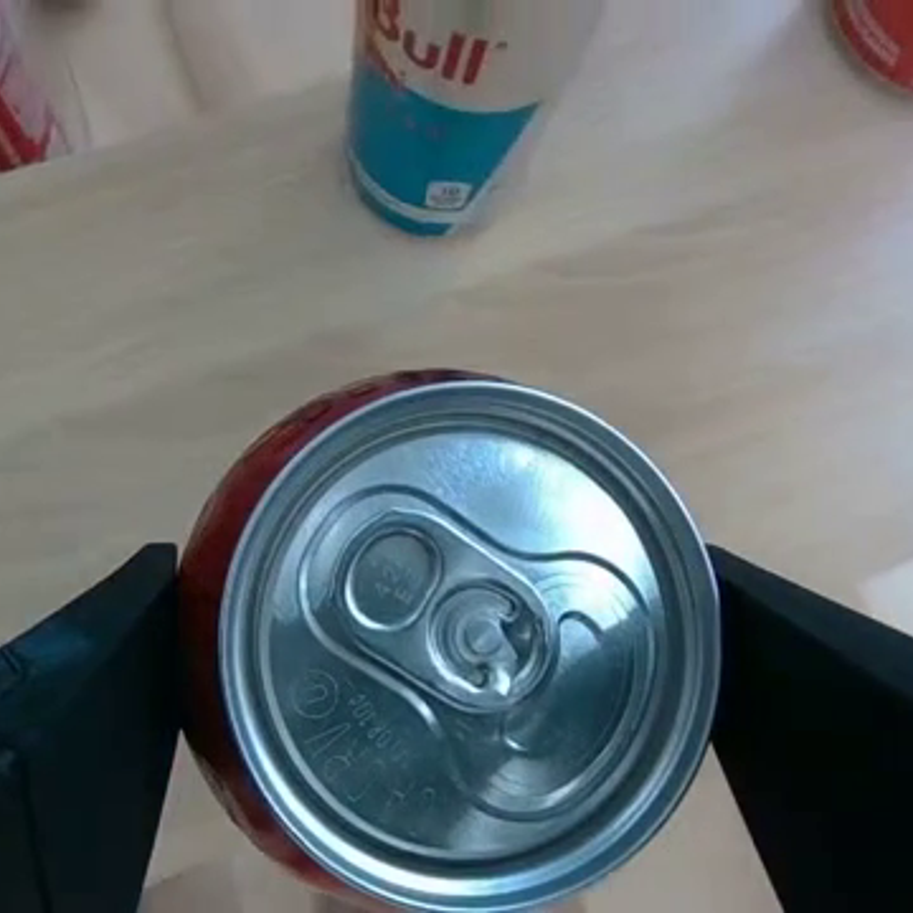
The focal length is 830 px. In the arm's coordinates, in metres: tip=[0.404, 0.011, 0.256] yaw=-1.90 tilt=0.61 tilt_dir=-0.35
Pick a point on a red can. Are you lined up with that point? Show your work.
Red can: at (450, 660)
Where the gripper would land, going straight down: (458, 587)
Offset right in the picture ≈ -0.003 m
Offset up in the picture ≈ -0.010 m
Picture right, in the arm's axes = (cos(yaw), sin(yaw)) = (cos(-1.90), sin(-1.90)) = (-0.323, -0.946)
Picture up, in the arm's axes = (-sin(yaw), cos(yaw)) = (0.946, -0.323)
Move = offset right · picture right + offset up · picture up = -0.003 · (-0.323, -0.946) + (-0.010) · (0.946, -0.323) = (-0.008, 0.006) m
New position = tip + move = (0.404, 0.011) + (-0.008, 0.006) = (0.396, 0.017) m
Length of the move = √((-0.008)² + 0.006²) = 0.010 m
Lined up (within 0.02 m)? 0.010 < 0.02, so yes
